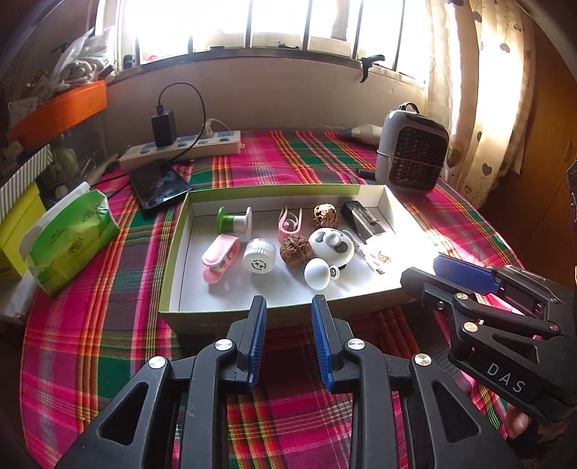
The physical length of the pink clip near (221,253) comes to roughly 4.6 cm.
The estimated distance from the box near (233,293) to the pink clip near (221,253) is 3.6 cm.
